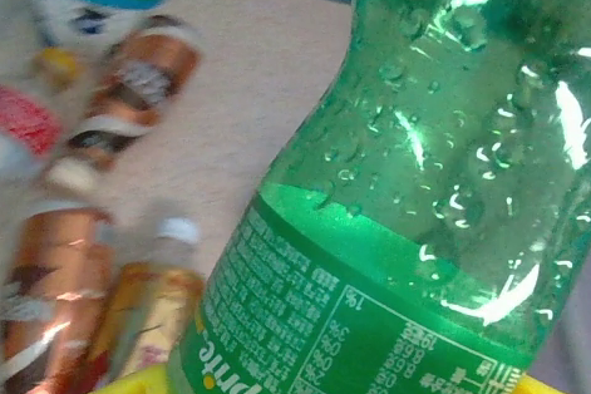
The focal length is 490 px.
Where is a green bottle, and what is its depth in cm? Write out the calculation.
Pixel: (530, 65)
Endpoints: (278, 156), (566, 296)
Apparent span = sqrt((566 - 278)^2 + (296 - 156)^2) = 320 px
Physical span ≈ 4.7 cm
Distance from the camera = focal length * physical span / apparent span = 490 * 4.7 / 320 = 7.2 cm
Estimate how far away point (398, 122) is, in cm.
6.9
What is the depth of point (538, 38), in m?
0.07
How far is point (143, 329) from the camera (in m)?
0.30
